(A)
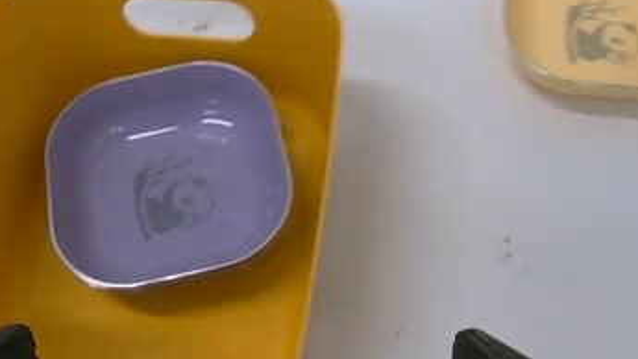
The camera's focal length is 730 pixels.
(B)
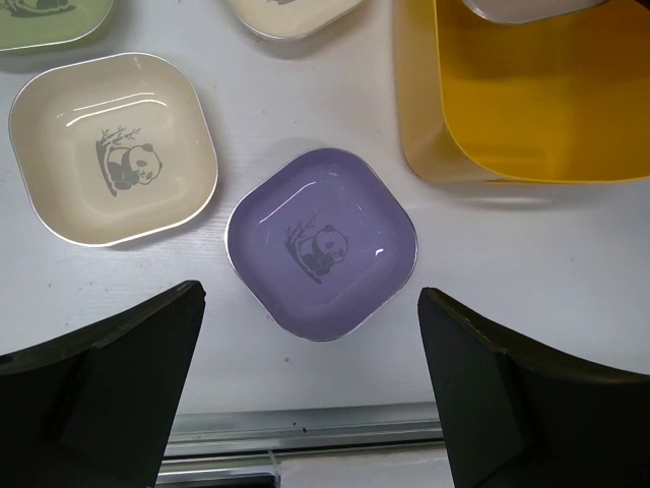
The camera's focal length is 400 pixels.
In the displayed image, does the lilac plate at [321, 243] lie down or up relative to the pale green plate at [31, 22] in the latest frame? Down
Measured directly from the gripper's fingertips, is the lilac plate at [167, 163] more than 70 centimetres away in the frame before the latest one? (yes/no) No
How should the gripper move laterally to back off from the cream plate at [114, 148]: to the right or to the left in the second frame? Right
